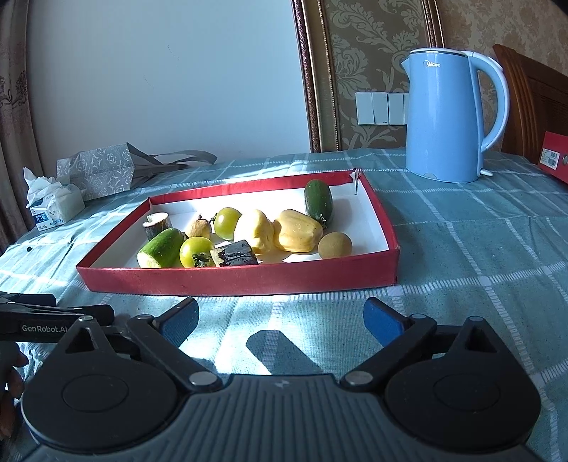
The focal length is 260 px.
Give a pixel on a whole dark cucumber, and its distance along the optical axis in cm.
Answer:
(318, 203), 27.8 cm

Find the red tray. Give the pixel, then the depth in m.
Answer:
(234, 279), 0.199 m

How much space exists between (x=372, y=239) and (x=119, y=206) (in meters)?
0.50

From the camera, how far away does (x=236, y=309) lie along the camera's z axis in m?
0.20

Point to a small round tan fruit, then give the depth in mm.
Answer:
(334, 244), 222 mm

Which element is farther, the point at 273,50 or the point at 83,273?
the point at 273,50

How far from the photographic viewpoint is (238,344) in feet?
0.56

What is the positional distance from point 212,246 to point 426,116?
1.289ft

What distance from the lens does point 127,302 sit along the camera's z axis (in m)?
0.22

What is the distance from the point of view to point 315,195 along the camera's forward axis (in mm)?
290

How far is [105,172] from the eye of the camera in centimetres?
54.4

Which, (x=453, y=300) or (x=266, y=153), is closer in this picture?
(x=453, y=300)

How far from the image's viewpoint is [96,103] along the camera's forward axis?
73.6 centimetres

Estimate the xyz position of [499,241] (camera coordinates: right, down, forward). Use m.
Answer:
(0.238, 0.005, 0.219)

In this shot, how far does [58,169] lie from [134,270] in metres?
0.63

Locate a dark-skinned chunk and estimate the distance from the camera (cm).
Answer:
[234,254], 20.7 cm

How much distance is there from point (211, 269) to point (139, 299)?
93 millimetres

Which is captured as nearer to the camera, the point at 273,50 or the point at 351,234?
the point at 351,234

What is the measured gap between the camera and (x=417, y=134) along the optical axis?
15.55 inches

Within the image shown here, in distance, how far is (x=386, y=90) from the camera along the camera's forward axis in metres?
0.59

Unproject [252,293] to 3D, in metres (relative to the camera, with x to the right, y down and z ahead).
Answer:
(-0.023, 0.045, 0.209)
